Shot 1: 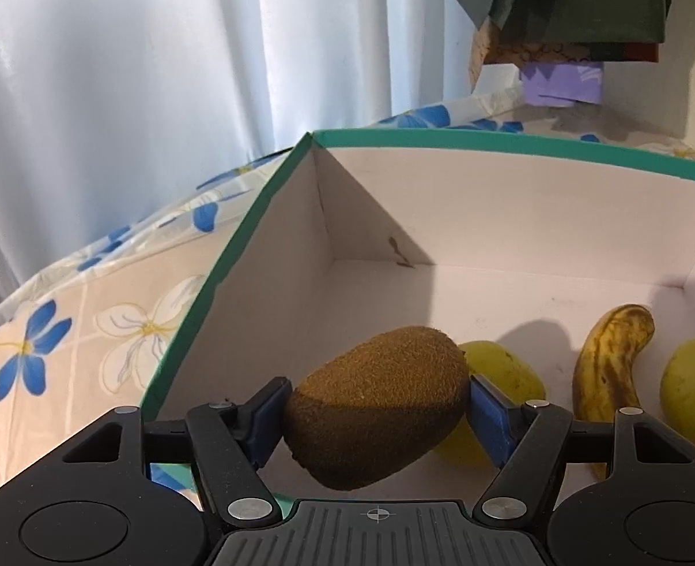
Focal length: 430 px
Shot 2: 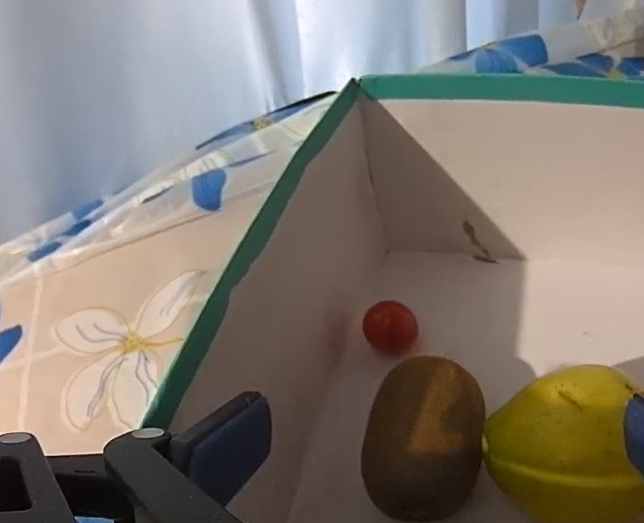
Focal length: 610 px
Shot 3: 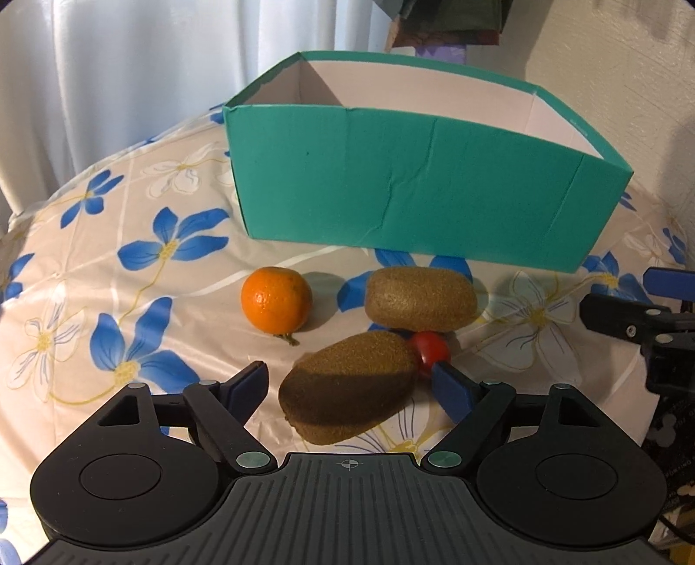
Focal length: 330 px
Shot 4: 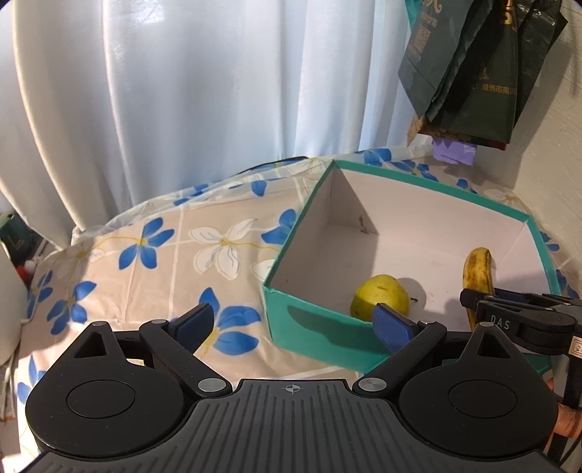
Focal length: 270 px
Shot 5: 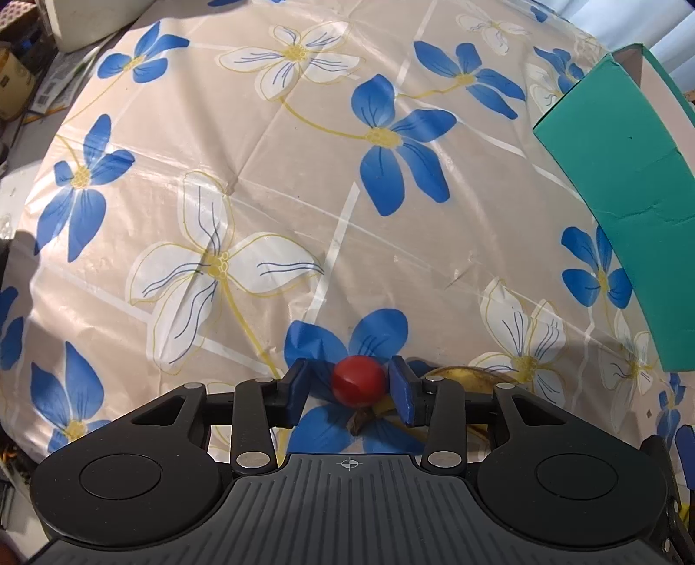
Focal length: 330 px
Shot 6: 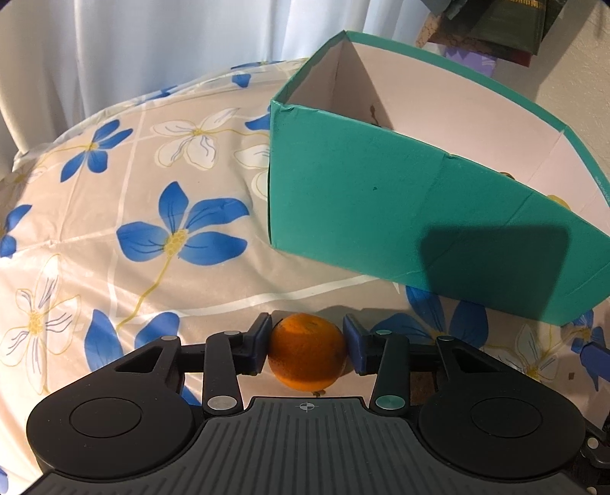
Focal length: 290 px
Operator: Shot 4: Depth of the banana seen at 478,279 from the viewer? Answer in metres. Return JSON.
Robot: {"value_m": 0.221}
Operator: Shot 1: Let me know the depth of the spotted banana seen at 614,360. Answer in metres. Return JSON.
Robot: {"value_m": 0.195}
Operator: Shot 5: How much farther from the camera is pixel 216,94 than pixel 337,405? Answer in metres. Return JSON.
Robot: {"value_m": 0.025}
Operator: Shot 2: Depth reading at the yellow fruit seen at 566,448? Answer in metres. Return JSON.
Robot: {"value_m": 0.175}
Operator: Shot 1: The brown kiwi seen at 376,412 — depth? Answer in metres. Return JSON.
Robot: {"value_m": 0.120}
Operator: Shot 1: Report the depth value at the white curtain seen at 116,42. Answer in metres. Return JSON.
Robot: {"value_m": 0.327}
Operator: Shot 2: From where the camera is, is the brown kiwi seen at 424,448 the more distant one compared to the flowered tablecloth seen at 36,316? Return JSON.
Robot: {"value": false}
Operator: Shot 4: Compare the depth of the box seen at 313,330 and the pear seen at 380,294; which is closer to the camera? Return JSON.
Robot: {"value": "box"}
